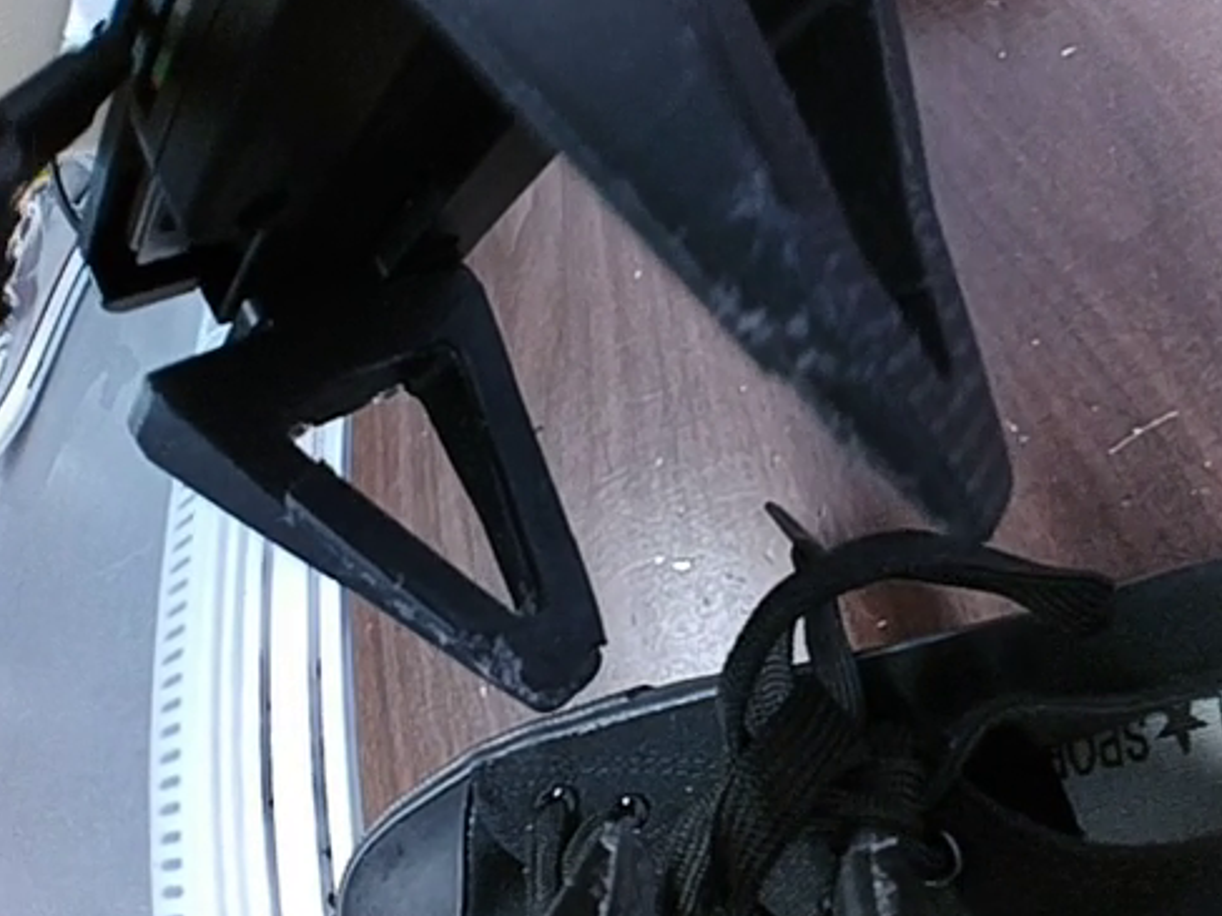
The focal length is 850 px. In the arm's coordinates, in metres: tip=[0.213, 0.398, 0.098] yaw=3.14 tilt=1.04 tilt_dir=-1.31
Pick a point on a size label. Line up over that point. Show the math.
Size label: pixel (1208, 764)
Where the gripper would land: (743, 862)
Offset right in the picture ≈ 0.061 m
Offset up in the picture ≈ 0.010 m
Picture right, in the arm's axes = (cos(yaw), sin(yaw)) = (cos(3.14), sin(3.14)) = (-1.000, 0.002)
Picture up, in the arm's axes = (-sin(yaw), cos(yaw)) = (-0.002, -1.000)
Move = offset right · picture right + offset up · picture up = 0.061 · (-1.000, 0.002) + 0.010 · (-0.002, -1.000) = (-0.061, -0.010) m
Target = tip + move = (0.213, 0.398) + (-0.061, -0.010) = (0.152, 0.388) m
Length of the move = √((-0.061)² + (-0.010)²) = 0.062 m
Lined up before the move (within 0.02 m)? 0.062 ≥ 0.02, so no
